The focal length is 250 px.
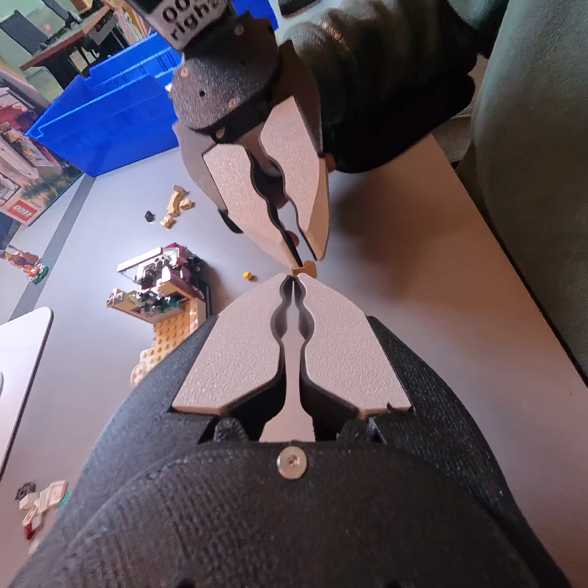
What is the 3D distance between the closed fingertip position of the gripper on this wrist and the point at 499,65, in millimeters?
195

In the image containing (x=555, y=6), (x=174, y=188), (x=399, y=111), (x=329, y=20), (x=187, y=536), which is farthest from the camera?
(x=174, y=188)

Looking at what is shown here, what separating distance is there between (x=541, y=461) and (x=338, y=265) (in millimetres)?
174

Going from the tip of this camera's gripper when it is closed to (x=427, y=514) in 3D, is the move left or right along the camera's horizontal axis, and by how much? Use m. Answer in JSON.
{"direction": "right", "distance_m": 0.024}

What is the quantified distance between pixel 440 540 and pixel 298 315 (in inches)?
6.99

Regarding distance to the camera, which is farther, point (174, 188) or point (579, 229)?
point (174, 188)

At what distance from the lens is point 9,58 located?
2479 millimetres

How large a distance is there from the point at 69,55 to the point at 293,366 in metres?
3.754

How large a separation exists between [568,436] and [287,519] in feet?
0.577

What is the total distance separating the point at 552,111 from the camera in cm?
13.4

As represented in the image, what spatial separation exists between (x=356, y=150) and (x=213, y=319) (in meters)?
0.257

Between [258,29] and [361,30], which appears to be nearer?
[258,29]

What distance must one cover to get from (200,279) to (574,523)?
30.2cm

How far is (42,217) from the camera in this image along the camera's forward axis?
1.653 ft

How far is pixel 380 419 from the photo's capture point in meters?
0.062

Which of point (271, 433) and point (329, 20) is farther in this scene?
point (329, 20)

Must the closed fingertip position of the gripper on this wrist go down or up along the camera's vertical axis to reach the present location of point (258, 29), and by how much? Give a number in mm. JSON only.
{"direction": "up", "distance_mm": 142}

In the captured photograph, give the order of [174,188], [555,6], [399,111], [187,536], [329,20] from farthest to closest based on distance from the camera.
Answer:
[174,188] → [399,111] → [329,20] → [555,6] → [187,536]

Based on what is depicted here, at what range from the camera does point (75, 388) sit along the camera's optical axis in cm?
26.2

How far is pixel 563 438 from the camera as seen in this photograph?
0.132 m

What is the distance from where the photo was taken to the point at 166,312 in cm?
22.7

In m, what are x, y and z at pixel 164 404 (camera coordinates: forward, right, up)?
(0.064, -0.034, -0.029)

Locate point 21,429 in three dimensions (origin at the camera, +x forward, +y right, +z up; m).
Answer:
(0.260, -0.287, -0.142)

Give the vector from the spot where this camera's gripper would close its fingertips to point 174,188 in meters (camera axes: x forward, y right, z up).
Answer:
(0.210, -0.172, 0.143)

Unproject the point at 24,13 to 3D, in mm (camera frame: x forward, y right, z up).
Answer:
(2893, -3158, 3288)

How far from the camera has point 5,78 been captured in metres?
0.421

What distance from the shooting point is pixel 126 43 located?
9.279 feet
